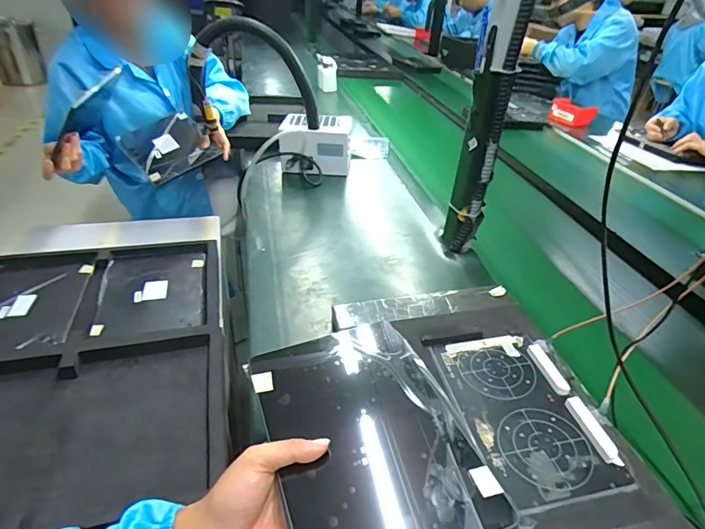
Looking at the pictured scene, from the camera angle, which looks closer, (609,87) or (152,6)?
(152,6)

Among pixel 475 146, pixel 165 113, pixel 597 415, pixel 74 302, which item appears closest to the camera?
pixel 597 415

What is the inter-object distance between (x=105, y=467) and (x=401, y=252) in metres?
0.521

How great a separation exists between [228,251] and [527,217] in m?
0.938

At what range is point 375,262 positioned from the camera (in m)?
0.752

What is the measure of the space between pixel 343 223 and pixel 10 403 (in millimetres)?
569

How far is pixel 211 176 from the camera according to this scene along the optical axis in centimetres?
129.8

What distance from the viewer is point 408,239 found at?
0.816 metres

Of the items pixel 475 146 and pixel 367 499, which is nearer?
pixel 367 499

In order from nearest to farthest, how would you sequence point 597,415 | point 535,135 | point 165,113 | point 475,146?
point 597,415
point 475,146
point 165,113
point 535,135

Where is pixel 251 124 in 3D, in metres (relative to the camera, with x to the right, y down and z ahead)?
(-0.279, -0.390, 1.256)

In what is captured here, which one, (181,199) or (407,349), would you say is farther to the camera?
(181,199)

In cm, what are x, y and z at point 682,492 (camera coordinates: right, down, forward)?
(33.4, 23.1, 44.2)

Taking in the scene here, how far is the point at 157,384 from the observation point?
0.651 m

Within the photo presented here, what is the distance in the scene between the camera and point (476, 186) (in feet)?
2.339

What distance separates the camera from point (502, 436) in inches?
17.72

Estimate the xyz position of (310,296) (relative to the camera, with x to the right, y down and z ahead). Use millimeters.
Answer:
(-62, 48, 671)

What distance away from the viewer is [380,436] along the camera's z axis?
15.91 inches

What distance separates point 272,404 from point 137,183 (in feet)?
3.049

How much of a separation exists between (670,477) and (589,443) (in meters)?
0.096

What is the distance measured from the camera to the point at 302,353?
0.493 meters

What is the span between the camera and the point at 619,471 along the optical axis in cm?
41.8

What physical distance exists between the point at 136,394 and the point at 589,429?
57.5 cm
